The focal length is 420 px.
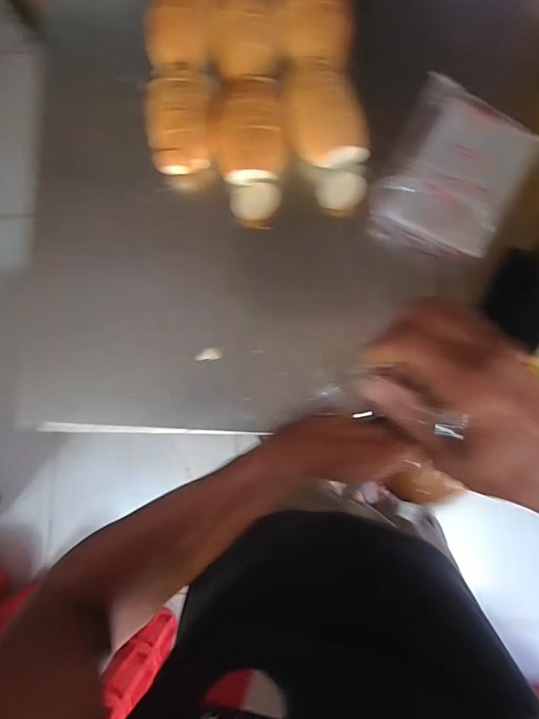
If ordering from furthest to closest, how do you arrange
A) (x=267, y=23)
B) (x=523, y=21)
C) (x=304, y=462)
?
(x=523, y=21) > (x=267, y=23) > (x=304, y=462)

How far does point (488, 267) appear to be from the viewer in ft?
1.84

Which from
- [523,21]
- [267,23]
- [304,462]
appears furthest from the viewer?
[523,21]

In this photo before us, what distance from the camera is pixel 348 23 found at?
0.57 meters

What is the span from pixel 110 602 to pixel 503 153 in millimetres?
638

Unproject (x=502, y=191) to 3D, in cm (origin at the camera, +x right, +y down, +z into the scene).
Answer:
(29.8, -21.4, 53.8)

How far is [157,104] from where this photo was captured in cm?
57.5

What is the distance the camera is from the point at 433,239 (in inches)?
22.49

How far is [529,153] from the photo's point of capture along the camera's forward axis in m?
0.54

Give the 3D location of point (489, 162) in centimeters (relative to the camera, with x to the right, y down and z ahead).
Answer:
(27.9, -25.0, 53.3)

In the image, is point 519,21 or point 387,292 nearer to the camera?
point 387,292

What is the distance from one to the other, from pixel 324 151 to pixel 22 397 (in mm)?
555

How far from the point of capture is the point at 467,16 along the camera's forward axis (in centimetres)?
140.0

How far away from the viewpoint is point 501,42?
1.35 meters

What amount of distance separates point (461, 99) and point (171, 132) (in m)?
0.39

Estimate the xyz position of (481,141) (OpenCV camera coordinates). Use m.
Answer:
(0.271, -0.278, 0.538)

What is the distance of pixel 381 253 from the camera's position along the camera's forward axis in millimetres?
611

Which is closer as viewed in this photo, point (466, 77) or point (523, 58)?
point (523, 58)

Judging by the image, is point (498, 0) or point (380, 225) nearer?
point (380, 225)

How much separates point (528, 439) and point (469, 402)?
0.04 metres

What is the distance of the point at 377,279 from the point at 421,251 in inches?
2.82

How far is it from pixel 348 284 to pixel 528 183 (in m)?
0.26

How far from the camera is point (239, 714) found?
18.8 centimetres
